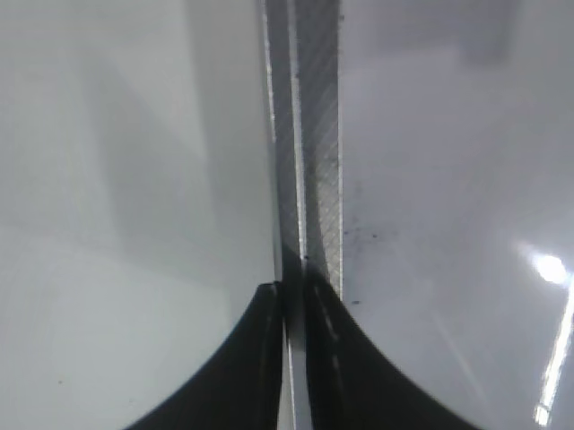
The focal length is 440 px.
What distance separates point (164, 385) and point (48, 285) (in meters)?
0.06

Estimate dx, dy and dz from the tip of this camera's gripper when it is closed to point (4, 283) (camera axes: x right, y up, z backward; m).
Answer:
(-0.110, 0.000, -0.049)

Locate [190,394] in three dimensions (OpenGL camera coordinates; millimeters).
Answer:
(-15, -30, -70)

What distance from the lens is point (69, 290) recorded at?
170mm

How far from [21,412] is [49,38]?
0.16m

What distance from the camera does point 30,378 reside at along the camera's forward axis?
18.6cm

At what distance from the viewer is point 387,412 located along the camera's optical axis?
0.07 meters

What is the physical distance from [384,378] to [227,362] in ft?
0.09

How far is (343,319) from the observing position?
0.313 feet

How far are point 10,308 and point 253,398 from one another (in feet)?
0.48

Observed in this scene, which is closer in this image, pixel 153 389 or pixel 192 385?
pixel 192 385

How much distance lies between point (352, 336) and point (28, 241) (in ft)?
0.42

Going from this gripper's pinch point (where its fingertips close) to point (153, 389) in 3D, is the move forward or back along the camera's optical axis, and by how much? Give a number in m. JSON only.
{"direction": "forward", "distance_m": 0.071}

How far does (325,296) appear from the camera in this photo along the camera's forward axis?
0.349ft

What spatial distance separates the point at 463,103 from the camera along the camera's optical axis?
12.7 centimetres

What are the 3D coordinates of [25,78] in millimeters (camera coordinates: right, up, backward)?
(-81, 38, -138)

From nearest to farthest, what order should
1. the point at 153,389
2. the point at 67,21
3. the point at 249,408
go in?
1. the point at 249,408
2. the point at 67,21
3. the point at 153,389

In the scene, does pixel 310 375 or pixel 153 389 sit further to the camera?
pixel 153 389

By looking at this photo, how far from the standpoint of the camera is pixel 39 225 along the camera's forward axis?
0.518ft

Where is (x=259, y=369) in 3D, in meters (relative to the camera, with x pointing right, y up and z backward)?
(-0.005, -0.030, -0.077)

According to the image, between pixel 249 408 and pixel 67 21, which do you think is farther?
pixel 67 21

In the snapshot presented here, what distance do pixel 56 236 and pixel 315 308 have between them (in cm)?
10.8

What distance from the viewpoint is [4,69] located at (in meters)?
0.14

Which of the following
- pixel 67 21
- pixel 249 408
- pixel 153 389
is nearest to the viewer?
pixel 249 408

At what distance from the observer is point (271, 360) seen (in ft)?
0.27

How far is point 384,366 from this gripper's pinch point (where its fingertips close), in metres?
0.04
